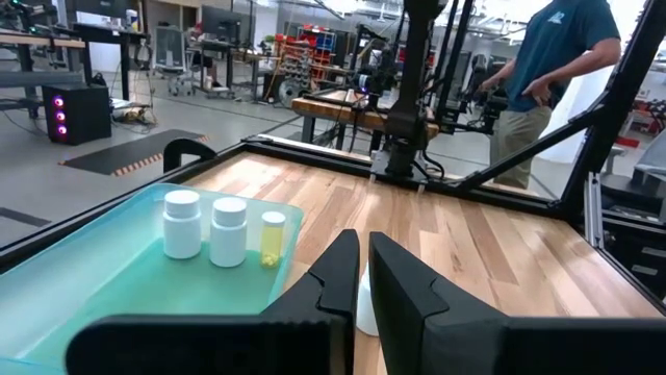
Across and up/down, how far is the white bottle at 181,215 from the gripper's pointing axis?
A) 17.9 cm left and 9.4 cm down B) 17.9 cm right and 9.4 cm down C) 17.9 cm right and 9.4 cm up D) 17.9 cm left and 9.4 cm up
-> A
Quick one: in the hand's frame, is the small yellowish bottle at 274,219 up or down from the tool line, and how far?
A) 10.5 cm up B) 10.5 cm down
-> B
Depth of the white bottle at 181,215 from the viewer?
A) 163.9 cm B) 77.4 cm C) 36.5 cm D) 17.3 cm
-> C
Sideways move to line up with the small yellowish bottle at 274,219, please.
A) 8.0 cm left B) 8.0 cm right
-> A
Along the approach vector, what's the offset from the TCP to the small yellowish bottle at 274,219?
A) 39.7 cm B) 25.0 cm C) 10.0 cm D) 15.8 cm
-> B
